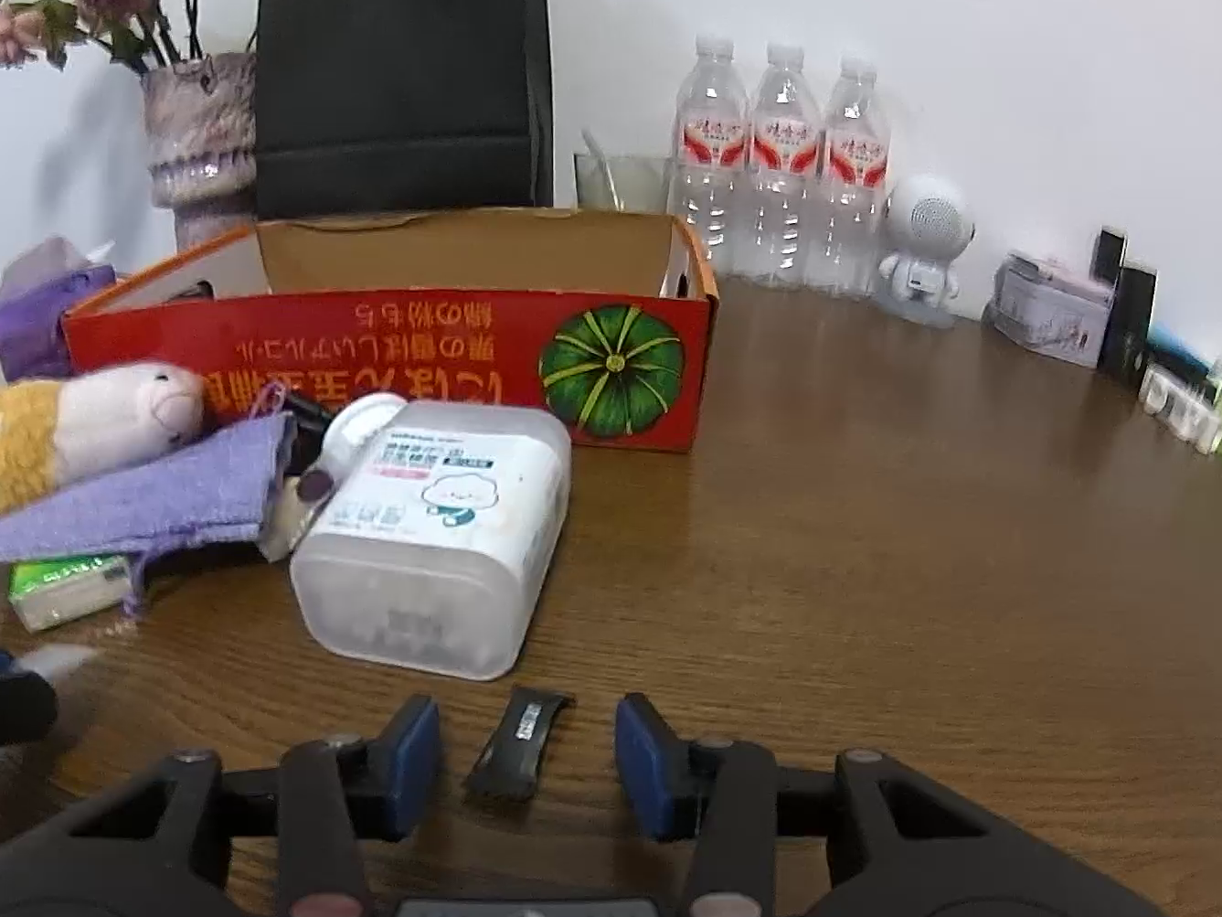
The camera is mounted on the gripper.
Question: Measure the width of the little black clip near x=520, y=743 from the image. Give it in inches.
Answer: 0.6in

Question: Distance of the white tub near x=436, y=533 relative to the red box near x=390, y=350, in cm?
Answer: 13.5cm

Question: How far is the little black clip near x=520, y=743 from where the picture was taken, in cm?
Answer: 16.0cm

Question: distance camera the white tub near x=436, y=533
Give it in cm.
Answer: 17.1cm

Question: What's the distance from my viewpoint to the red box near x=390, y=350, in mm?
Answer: 274mm

